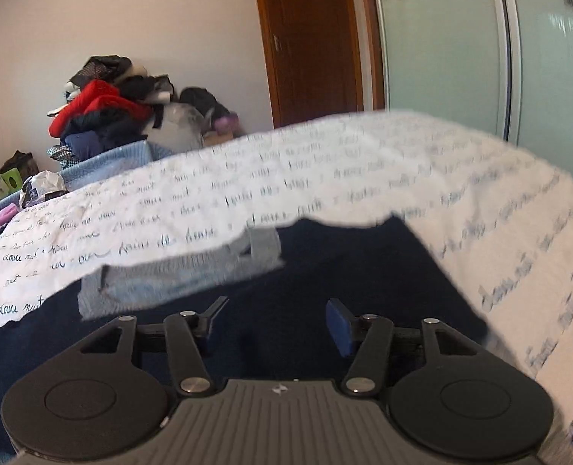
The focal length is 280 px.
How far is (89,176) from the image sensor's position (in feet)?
2.365

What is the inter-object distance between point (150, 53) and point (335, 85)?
1.662m

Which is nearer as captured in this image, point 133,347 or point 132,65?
point 133,347

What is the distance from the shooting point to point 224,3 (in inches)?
67.41

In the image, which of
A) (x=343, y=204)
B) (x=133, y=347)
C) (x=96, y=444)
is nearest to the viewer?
(x=96, y=444)

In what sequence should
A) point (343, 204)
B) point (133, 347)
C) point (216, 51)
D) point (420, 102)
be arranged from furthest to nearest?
point (216, 51), point (420, 102), point (343, 204), point (133, 347)

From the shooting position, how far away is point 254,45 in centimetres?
199.4

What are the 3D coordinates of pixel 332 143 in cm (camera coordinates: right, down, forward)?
(7.4, -14.3, 43.7)

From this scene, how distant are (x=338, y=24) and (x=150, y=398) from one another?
9.245ft

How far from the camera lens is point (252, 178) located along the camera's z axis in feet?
1.177

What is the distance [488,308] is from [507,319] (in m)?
0.016

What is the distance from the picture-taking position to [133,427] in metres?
0.040

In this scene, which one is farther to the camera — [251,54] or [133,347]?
[251,54]

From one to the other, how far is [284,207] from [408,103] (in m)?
1.263

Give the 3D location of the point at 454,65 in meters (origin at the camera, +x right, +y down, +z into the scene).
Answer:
(0.670, -0.660, 0.818)

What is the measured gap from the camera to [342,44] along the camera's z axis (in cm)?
214.1

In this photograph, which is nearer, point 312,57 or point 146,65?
point 146,65

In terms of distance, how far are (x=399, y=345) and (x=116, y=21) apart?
104.37 inches

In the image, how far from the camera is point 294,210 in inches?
10.94

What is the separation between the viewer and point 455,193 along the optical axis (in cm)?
26.0

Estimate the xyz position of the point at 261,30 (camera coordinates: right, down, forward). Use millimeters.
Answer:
(-197, -1717, 1926)

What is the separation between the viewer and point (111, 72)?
134.7 centimetres

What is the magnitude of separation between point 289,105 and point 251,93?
1.156 feet
